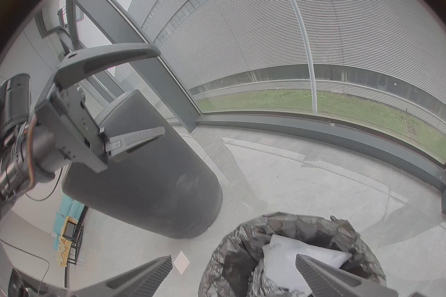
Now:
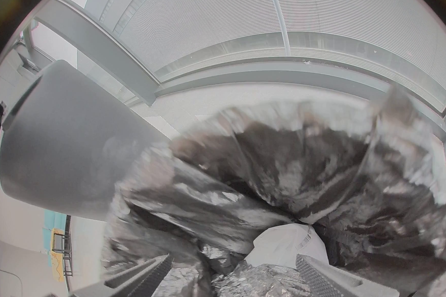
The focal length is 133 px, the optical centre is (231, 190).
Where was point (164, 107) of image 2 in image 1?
[204, 138]
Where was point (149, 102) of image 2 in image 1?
[189, 128]
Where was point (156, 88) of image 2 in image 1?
[198, 117]
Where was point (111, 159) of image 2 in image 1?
[181, 190]
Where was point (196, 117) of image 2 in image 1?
[236, 157]
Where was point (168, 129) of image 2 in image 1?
[209, 162]
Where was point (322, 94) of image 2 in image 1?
[340, 153]
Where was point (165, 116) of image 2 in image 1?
[206, 148]
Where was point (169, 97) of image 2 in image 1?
[209, 129]
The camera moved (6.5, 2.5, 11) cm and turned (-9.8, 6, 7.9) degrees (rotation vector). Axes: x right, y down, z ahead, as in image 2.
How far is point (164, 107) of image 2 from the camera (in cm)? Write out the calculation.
In image 1: (204, 138)
Lens distortion: too large to triangulate
Depth by eye ≈ 61.3 cm
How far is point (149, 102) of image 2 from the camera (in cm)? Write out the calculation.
In image 1: (189, 128)
Lens distortion: too large to triangulate
Depth by eye ≈ 71.7 cm
